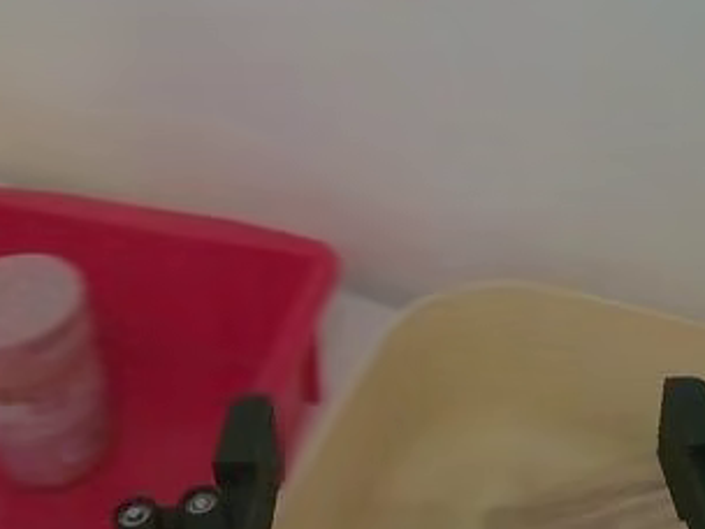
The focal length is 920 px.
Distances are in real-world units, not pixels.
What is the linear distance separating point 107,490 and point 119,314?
0.08 metres

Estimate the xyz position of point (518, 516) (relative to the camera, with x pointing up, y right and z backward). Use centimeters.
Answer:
(-9.8, 6.5, -35.5)

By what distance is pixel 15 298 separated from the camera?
325 millimetres

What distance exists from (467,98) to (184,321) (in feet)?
0.51

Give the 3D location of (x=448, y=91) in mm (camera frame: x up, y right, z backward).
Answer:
(73, 41, -380)

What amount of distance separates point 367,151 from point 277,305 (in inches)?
3.28

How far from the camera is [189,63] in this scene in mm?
433

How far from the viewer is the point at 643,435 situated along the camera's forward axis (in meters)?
0.36

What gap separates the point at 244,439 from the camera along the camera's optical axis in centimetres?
16.4

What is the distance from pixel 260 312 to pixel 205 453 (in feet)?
0.20

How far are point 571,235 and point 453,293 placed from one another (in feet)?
0.26

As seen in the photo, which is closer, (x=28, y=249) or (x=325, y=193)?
(x=28, y=249)

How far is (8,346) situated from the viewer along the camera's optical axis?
1.019 ft

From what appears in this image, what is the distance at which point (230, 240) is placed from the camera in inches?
14.84

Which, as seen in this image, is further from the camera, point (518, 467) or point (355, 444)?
point (518, 467)

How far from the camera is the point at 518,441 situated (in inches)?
14.86

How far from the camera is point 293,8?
0.39m

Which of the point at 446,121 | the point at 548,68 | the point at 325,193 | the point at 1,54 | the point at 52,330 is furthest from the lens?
the point at 1,54

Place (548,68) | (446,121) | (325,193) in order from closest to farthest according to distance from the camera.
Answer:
(548,68) < (446,121) < (325,193)

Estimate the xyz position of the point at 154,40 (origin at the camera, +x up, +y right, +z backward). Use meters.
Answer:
(0.106, -0.093, -0.434)

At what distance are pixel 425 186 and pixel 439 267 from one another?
0.04m

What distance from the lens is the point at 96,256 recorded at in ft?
1.30

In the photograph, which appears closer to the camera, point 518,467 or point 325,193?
point 518,467
